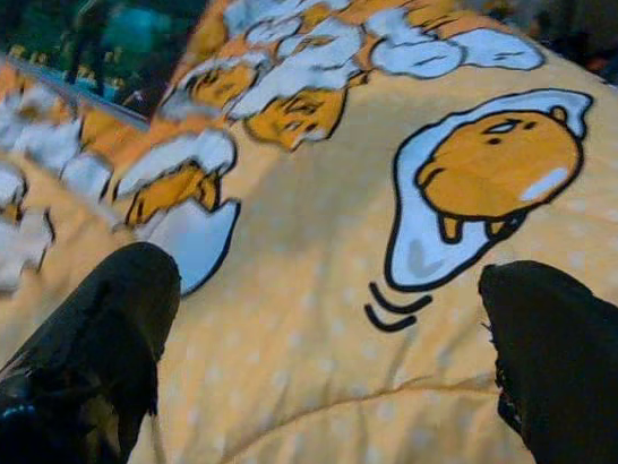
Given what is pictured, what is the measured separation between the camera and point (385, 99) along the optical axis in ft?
1.571

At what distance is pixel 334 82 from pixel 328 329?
0.338m

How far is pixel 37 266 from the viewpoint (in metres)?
0.374

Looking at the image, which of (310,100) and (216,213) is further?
(310,100)

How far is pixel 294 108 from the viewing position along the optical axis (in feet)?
1.679

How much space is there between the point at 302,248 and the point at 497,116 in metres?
0.212

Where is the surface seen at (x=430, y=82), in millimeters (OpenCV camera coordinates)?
(126, -156, 481)

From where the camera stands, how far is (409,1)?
2.280 feet

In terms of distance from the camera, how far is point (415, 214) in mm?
345

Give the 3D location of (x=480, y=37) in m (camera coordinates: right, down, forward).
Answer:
(0.201, -0.228, 0.543)

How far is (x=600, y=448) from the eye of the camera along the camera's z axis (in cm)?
6.8

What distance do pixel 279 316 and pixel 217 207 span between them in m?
0.143

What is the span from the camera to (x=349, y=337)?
0.295 m

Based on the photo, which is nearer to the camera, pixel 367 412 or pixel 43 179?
pixel 367 412

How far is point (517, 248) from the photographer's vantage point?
306 millimetres

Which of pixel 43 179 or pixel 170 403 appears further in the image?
pixel 43 179

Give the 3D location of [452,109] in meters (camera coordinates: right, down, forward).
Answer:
(0.133, -0.114, 0.430)

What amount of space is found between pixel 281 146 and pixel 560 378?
403mm

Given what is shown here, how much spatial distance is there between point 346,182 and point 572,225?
167 millimetres

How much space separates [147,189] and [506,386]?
1.395 ft

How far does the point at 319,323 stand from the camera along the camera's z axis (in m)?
0.303

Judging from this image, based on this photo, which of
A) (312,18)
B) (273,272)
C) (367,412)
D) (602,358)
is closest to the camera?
(602,358)

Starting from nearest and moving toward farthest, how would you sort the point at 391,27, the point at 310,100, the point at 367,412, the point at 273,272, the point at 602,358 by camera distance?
the point at 602,358, the point at 367,412, the point at 273,272, the point at 310,100, the point at 391,27
